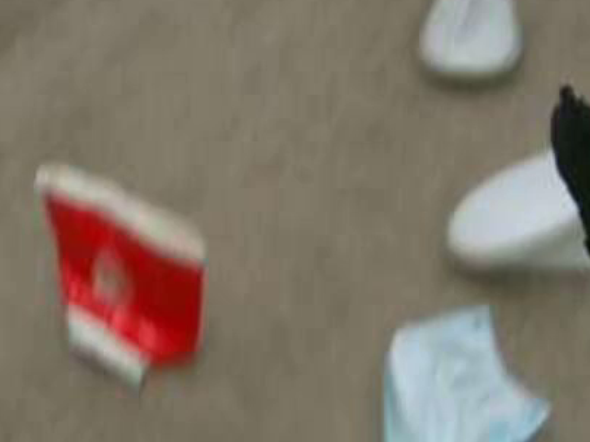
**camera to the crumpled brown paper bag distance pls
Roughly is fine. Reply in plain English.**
I don't see the crumpled brown paper bag anywhere in the frame.

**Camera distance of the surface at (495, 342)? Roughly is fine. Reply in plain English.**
I'd say 58 cm.

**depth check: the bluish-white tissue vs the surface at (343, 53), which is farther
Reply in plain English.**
Farther: the surface at (343, 53)

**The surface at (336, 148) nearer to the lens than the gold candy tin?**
This image doesn't seem to have a gold candy tin in it.

